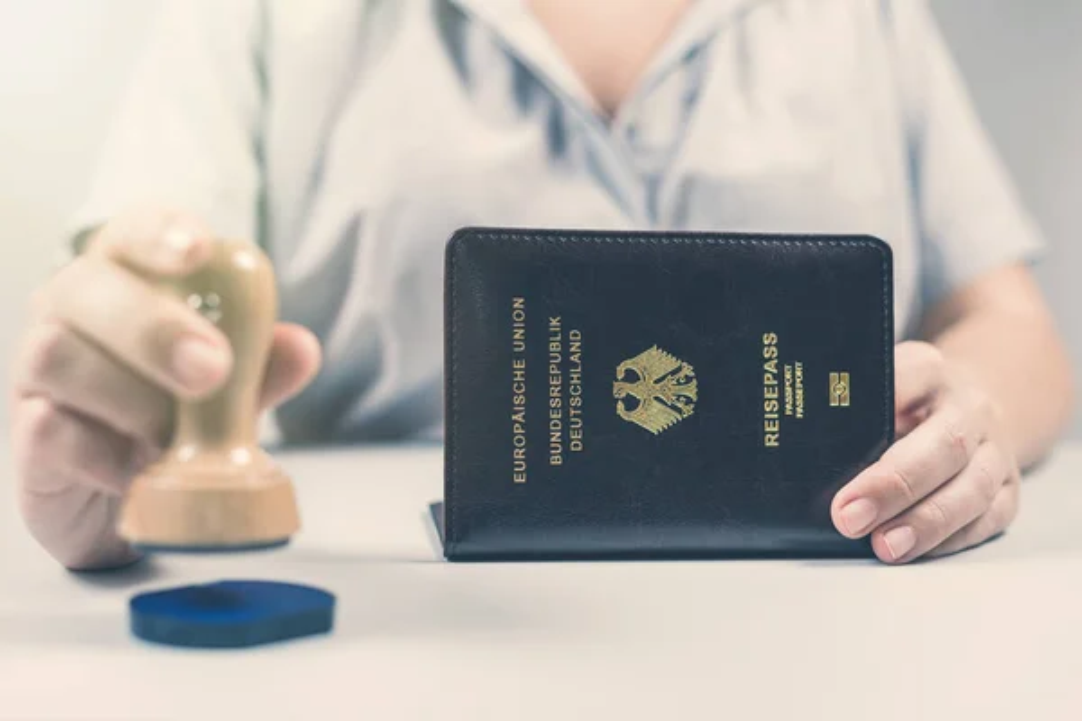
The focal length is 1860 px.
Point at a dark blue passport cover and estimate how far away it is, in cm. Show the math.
Pixel: (659, 393)
Edge pixels: (446, 411), (889, 372)
Size in pixels = √((889 − 446)² + (411 − 372)²) = 445 px
True size ≈ 14.3 cm
Distance = focal length × true size / size in pixels = 1860 × 14.3 / 445 = 59.8 cm
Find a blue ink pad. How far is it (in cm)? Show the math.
Pixel: (231, 613)
Edge pixels: (130, 619), (332, 610)
Size in pixels = √((332 − 130)² + (619 − 610)²) = 202 px
True size ≈ 5.5 cm
Distance = focal length × true size / size in pixels = 1860 × 5.5 / 202 = 50.6 cm
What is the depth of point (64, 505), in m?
0.547
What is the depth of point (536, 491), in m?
0.589
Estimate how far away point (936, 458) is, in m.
0.616
